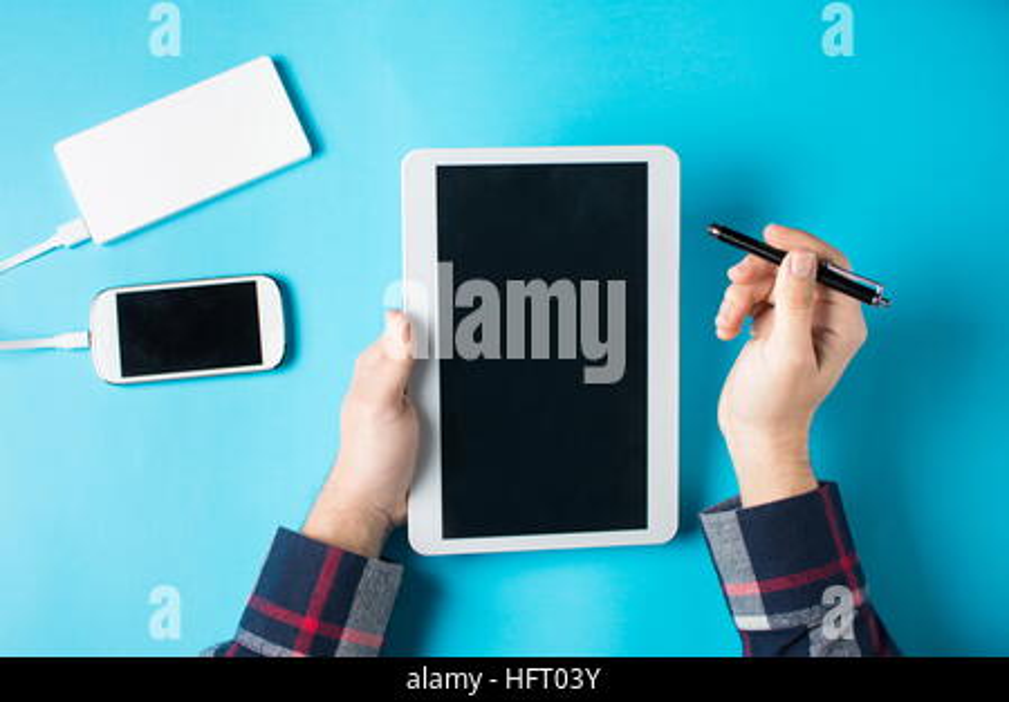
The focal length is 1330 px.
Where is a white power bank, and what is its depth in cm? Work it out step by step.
Pixel: (182, 149)
Edge pixels: (75, 196), (290, 104)
Size in pixels = sqrt((290 - 75)^2 + (196 - 104)^2) = 234 px
Physical size ≈ 15.0 cm
Distance from the camera = focal length * physical size / size in pixels = 1330 * 15.0 / 234 = 85.3 cm
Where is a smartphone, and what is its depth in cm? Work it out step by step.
Pixel: (187, 330)
Edge pixels: (93, 339), (283, 319)
Size in pixels = sqrt((283 - 93)^2 + (339 - 319)^2) = 191 px
Physical size ≈ 12.3 cm
Distance from the camera = focal length * physical size / size in pixels = 1330 * 12.3 / 191 = 85.6 cm
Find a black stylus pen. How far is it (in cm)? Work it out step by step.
Pixel: (824, 270)
Edge pixels: (709, 227), (889, 299)
Size in pixels = sqrt((889 - 709)^2 + (299 - 227)^2) = 194 px
Physical size ≈ 11.8 cm
Distance from the camera = focal length * physical size / size in pixels = 1330 * 11.8 / 194 = 80.9 cm
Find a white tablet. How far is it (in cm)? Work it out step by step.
Pixel: (543, 344)
Edge pixels: (543, 151), (543, 546)
Size in pixels = 546 - 151 = 395 px
Physical size ≈ 24.9 cm
Distance from the camera = focal length * physical size / size in pixels = 1330 * 24.9 / 395 = 83.8 cm
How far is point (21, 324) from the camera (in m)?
0.860
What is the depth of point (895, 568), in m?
0.905
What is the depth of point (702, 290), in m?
0.885
